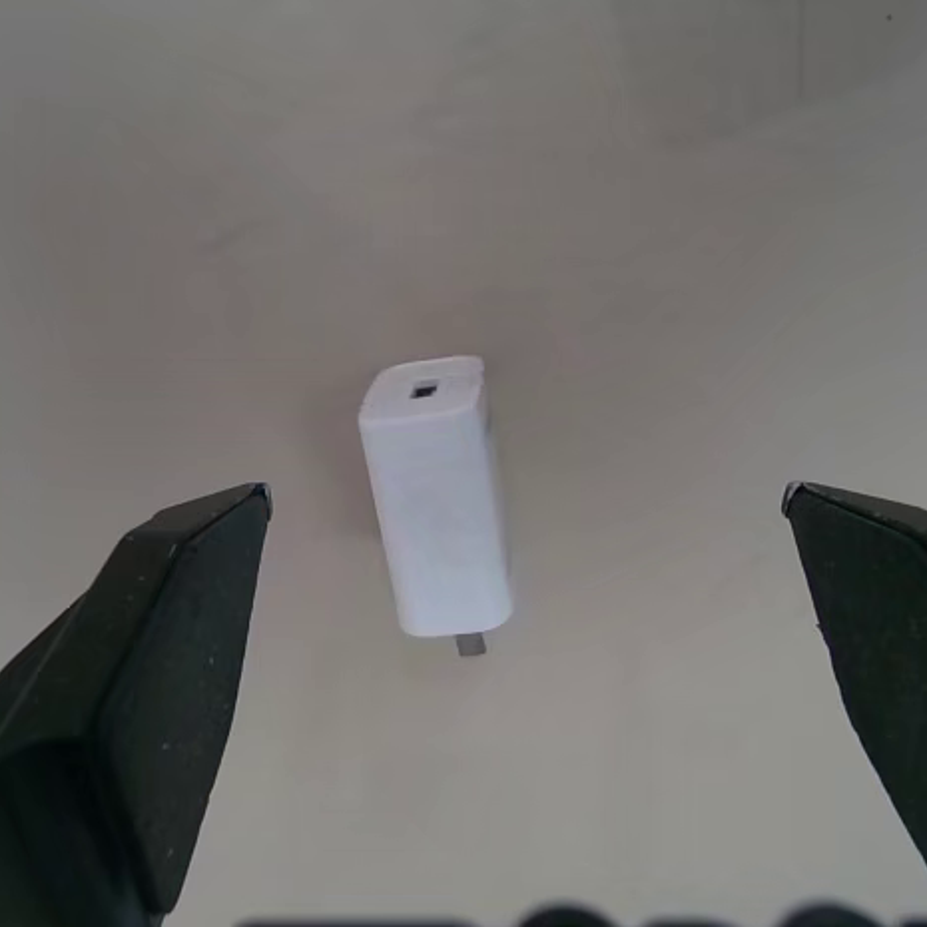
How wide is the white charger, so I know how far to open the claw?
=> 0.024m.
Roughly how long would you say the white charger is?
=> 0.058m.
